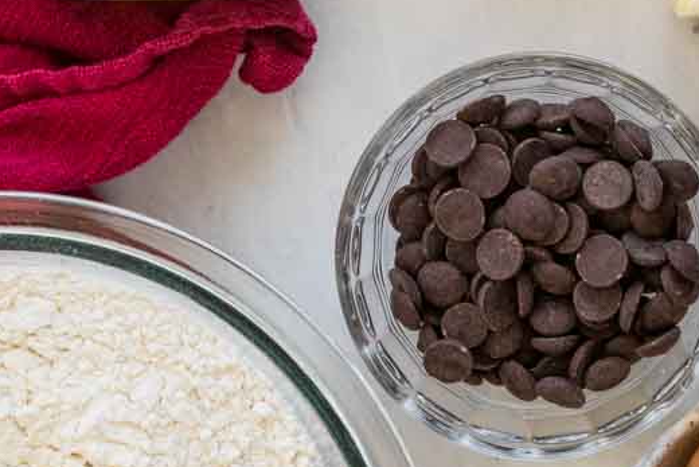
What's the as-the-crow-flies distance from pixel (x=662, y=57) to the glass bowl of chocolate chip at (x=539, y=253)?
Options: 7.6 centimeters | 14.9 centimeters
7.6 centimeters
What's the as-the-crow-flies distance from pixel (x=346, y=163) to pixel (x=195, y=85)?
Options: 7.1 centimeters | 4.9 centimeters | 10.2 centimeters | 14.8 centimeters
4.9 centimeters
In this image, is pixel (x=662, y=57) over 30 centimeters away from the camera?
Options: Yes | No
Yes
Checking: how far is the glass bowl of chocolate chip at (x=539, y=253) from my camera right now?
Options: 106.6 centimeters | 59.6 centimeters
59.6 centimeters
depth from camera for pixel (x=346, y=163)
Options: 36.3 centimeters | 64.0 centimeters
64.0 centimeters
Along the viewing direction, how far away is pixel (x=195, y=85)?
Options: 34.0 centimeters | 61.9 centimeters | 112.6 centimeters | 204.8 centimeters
61.9 centimeters
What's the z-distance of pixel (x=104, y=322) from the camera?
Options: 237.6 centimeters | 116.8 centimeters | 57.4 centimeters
57.4 centimeters
